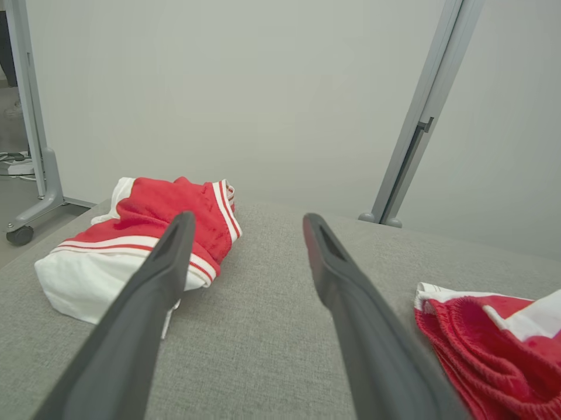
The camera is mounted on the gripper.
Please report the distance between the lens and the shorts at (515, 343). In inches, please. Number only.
8.0
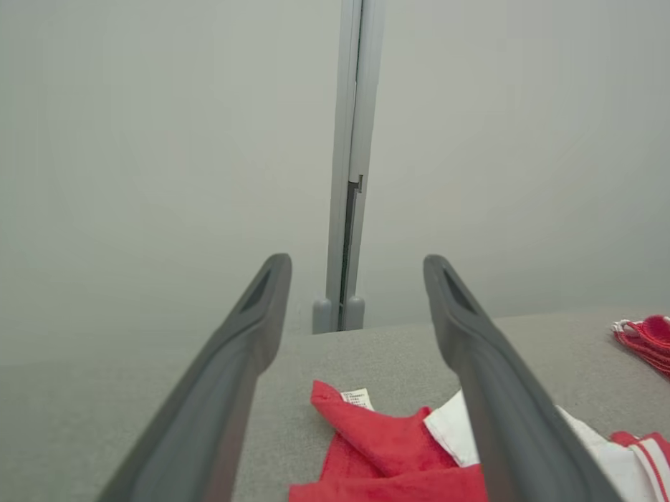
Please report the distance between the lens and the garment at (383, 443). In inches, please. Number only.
10.3
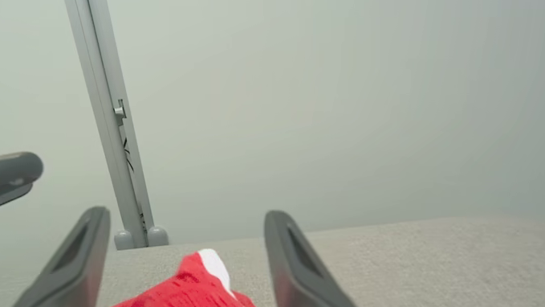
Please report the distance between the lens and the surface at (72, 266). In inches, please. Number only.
3.0
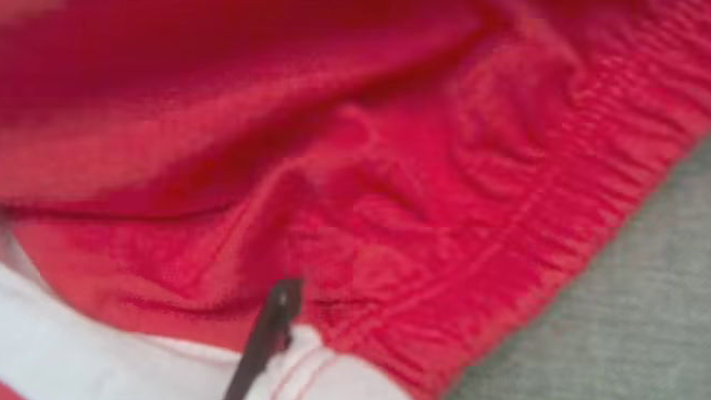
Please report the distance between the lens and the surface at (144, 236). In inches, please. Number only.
4.2
